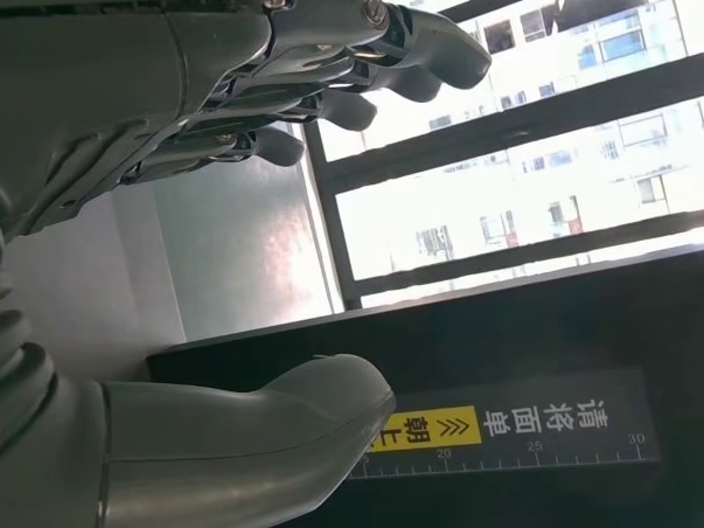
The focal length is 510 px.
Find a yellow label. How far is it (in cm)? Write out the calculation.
Position in the image: (431, 428)
Endpoints: (423, 410), (426, 448)
Span in pixels = √((426 - 423)² + (448 - 410)²) = 38 px
True span ≈ 2.0 cm
Distance from the camera = focal length × true span / span in pixels = 510 × 2.0 / 38 = 26.8 cm
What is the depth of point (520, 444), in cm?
24.6
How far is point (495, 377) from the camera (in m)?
0.248
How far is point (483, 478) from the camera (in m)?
0.252
